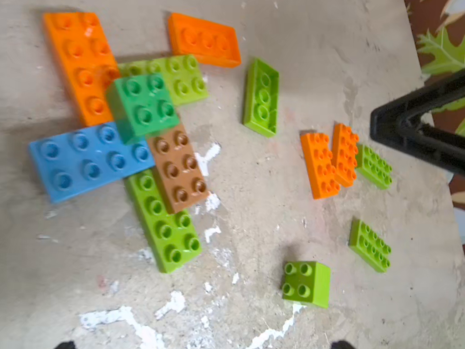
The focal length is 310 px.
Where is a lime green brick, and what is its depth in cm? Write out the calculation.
Location: (306, 275)
Edges: (283, 280), (329, 286)
Span in the image = sqrt((329 - 283)**2 + (286 - 280)**2) = 46 px
Actual span ~ 3.7 cm
Distance from the camera = focal length * actual span / span in the image = 310 * 3.7 / 46 = 24.9 cm
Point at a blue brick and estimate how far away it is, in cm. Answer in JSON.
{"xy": [81, 159], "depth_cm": 16.9}
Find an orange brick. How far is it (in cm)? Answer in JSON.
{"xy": [206, 39], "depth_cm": 25.5}
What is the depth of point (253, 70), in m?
0.278
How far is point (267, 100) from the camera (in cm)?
28.3
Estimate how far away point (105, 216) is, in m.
0.191
